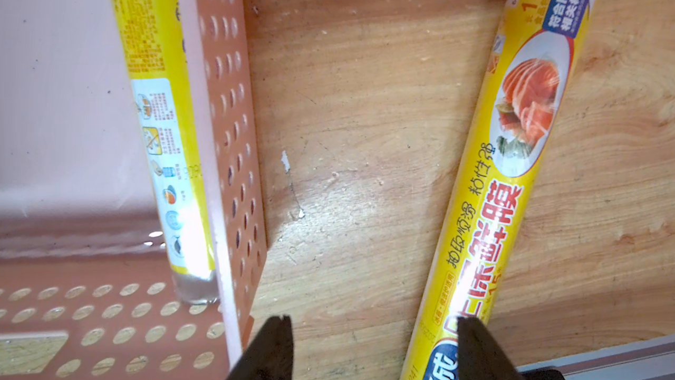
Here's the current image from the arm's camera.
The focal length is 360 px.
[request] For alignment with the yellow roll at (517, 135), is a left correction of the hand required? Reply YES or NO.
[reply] NO
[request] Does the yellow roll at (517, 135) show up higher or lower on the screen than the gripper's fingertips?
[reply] The yellow roll at (517, 135) is higher in the picture.
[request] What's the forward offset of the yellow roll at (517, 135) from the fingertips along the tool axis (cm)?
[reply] 10 centimeters along the approach axis.
